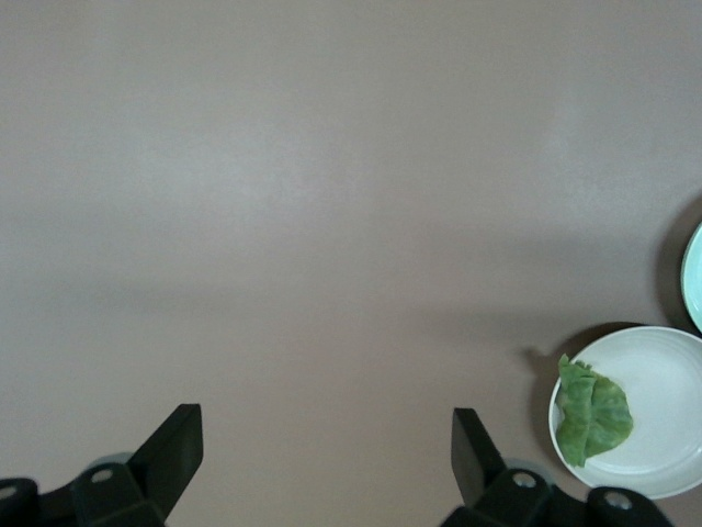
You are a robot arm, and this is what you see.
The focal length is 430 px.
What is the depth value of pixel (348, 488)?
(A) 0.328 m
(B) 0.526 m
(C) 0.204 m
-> B
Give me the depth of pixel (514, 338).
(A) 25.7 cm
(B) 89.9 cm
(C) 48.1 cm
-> C
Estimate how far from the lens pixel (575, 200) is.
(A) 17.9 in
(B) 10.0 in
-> A
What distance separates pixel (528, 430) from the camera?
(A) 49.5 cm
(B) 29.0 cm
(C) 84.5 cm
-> A
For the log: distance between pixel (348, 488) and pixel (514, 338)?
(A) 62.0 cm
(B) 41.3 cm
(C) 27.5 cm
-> C
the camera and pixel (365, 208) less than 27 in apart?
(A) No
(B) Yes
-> B
